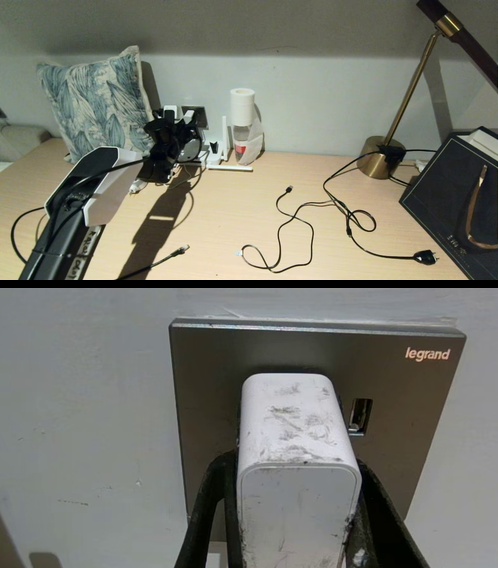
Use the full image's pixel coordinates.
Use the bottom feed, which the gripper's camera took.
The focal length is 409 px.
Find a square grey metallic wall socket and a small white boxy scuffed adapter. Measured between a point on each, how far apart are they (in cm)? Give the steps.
Square grey metallic wall socket: pixel (418, 396), depth ~ 13.2 cm
Small white boxy scuffed adapter: pixel (294, 491), depth ~ 10.3 cm
Offset across the image ~ 5.3 cm
Depth offset = 13.2 - 10.3 = 2.9 cm
Distance = sqrt(offset across the image**2 + depth offset**2) = sqrt(5.3**2 + 2.9**2) = 6.0 cm
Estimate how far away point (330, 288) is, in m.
0.121
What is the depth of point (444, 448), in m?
0.154
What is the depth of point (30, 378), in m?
0.142
